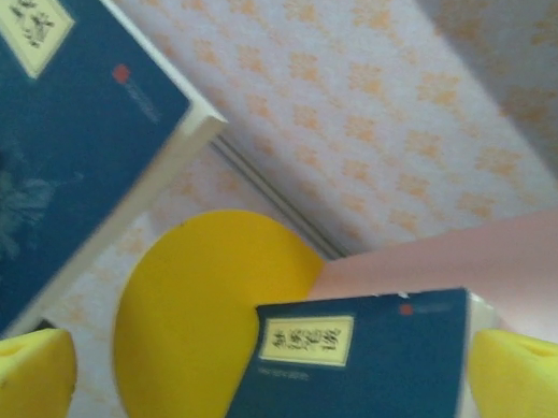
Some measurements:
Query: Suppose the yellow label at (19, 3) moved straight down the image without any sideways drift. Would it end up in the left half of the frame?
Result: Yes
Query: If the yellow label at (19, 3) were pushed sideways toward the image's nearest edge, would it go left or right?
Result: Left
Query: If the left half of the photo were blacked out, could you still see the book at (38, 70)?
Result: No
